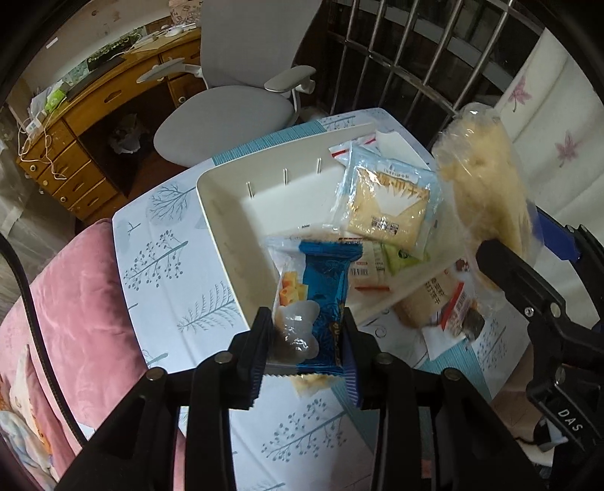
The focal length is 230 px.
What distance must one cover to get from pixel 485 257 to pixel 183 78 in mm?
1172

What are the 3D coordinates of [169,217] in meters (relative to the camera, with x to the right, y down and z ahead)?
(-0.218, -0.064, 0.341)

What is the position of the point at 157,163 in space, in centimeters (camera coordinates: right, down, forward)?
(-88.4, -56.8, 115.7)

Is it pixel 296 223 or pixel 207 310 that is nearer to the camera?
pixel 207 310

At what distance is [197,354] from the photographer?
27.4 cm

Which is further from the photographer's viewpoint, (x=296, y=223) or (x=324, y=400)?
(x=296, y=223)

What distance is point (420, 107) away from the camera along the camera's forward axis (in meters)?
0.529

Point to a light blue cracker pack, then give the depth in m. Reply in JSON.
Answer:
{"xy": [389, 201], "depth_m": 0.296}

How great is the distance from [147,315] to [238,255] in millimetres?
171

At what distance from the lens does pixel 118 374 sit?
13.67 inches

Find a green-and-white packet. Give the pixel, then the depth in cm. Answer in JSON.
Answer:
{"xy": [401, 260], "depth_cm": 31.6}

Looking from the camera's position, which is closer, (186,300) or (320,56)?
(186,300)

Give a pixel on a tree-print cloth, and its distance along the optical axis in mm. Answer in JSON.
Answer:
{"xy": [170, 241], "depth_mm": 327}

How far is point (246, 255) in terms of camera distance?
32.2 centimetres

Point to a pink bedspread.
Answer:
[64, 324]

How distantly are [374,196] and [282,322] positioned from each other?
0.250m

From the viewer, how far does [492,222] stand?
0.262ft

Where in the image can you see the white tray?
[226,227]

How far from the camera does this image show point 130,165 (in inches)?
43.69

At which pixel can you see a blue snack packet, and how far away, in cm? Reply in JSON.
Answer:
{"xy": [315, 301], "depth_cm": 10.6}

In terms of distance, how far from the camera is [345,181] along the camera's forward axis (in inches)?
12.48

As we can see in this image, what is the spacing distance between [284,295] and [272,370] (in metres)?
0.037

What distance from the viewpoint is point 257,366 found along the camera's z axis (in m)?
0.083
